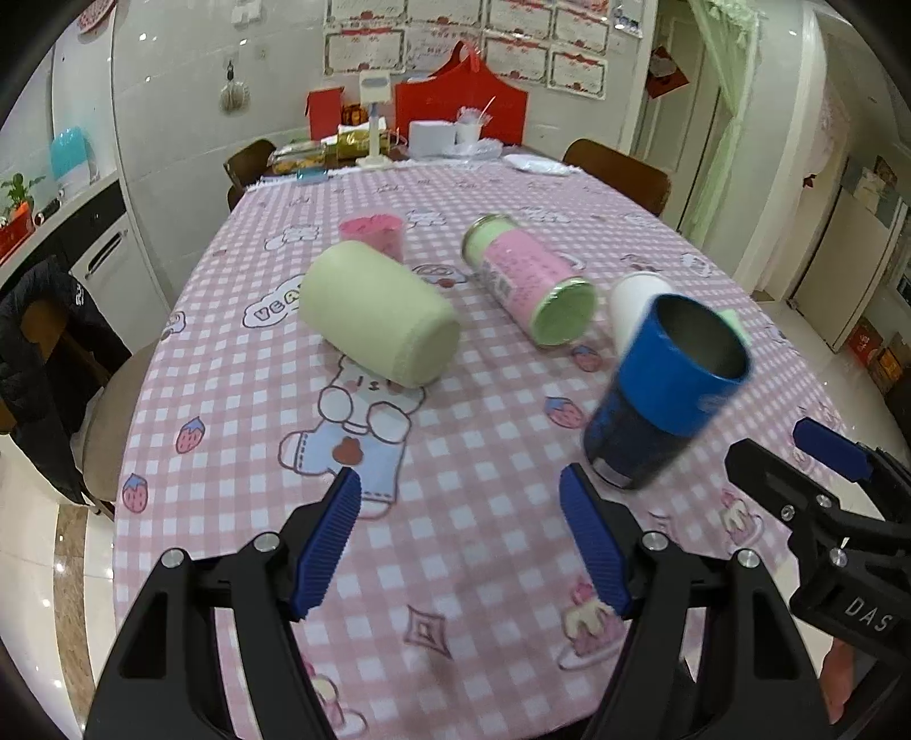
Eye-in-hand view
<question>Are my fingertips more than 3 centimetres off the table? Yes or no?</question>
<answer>yes</answer>
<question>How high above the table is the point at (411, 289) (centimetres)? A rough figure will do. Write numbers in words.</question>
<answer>seven centimetres</answer>
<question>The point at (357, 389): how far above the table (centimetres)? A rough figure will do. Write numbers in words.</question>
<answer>zero centimetres</answer>
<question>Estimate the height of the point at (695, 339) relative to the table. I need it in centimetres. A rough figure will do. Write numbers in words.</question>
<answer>ten centimetres</answer>
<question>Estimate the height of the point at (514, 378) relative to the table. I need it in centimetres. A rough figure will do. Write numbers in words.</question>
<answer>zero centimetres</answer>
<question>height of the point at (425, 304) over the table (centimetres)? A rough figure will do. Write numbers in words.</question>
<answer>seven centimetres</answer>
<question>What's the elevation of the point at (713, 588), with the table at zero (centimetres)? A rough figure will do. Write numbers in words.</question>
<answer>twelve centimetres</answer>
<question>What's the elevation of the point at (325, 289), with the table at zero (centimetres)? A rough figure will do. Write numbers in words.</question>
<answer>six centimetres</answer>
